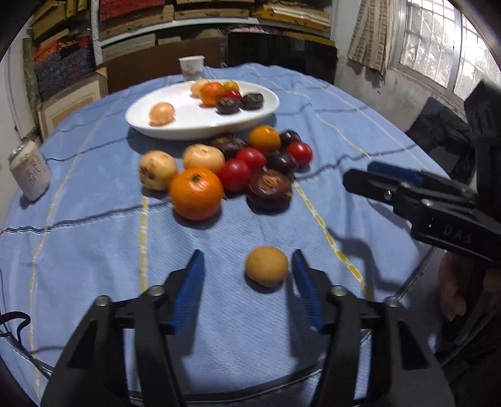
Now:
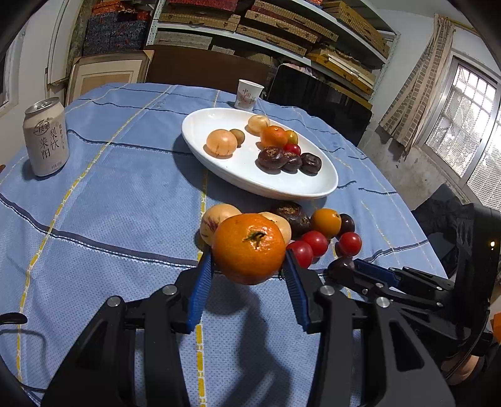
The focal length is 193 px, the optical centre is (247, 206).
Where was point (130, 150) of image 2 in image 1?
[95, 151]
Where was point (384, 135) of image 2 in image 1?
[356, 66]
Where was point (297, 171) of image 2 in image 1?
[240, 110]
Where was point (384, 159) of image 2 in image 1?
[364, 89]
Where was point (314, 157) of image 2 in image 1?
[255, 95]
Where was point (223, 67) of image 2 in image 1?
[175, 55]
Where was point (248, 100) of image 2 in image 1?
[193, 73]
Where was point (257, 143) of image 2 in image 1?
[200, 104]
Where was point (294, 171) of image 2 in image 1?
[236, 111]
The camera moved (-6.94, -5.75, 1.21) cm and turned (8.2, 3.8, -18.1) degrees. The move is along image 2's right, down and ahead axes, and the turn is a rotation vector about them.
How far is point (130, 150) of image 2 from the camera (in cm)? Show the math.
Match in image 1: (95, 151)
Lens distortion: too large to triangulate
Estimated depth ~ 22.4 cm
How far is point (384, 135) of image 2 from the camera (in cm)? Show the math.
Match in image 1: (356, 66)
Lens distortion: too large to triangulate
Estimated depth ~ 133.3 cm
